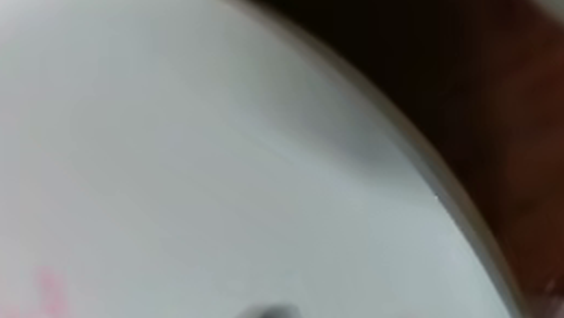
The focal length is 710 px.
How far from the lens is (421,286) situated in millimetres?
154

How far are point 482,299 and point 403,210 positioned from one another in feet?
0.09

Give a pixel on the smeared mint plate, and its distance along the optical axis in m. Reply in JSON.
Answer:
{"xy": [68, 188], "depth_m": 0.176}

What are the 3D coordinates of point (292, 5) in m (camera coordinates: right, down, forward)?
(0.002, -0.031, 0.145)

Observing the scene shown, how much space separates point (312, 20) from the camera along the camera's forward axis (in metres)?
0.14

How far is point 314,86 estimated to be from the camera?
142mm

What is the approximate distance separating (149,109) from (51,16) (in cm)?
2.8

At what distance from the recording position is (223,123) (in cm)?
15.6

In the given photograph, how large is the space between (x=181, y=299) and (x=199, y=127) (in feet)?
0.14

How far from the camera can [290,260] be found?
6.40 inches

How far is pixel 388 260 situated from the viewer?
155 mm

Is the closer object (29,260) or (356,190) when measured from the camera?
(356,190)

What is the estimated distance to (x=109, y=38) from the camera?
156mm

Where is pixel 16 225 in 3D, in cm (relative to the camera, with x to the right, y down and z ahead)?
(-6.1, 1.5, 18.5)

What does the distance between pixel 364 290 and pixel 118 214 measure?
5.9cm

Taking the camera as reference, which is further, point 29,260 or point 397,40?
point 29,260

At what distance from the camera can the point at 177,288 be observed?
17.6 centimetres
